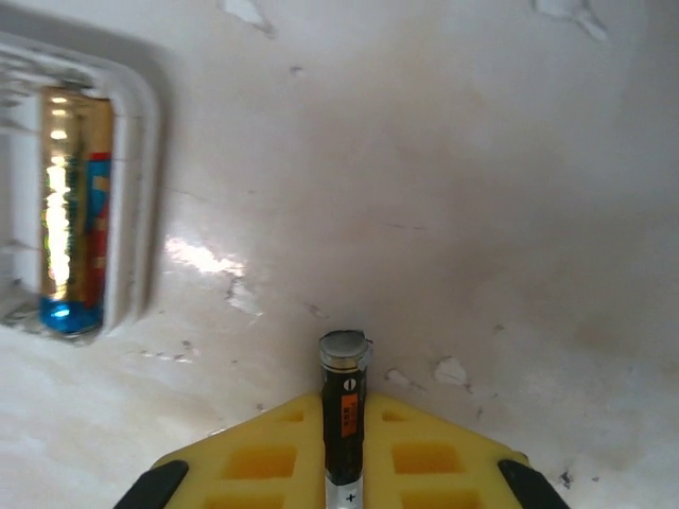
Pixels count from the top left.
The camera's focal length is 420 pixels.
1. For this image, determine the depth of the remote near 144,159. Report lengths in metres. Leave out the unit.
0.078
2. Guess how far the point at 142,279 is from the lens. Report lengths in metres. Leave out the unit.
0.086
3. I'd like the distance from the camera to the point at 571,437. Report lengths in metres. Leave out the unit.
0.094
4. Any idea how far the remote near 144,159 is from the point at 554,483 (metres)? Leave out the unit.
0.115
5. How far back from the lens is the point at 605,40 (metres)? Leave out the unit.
0.068
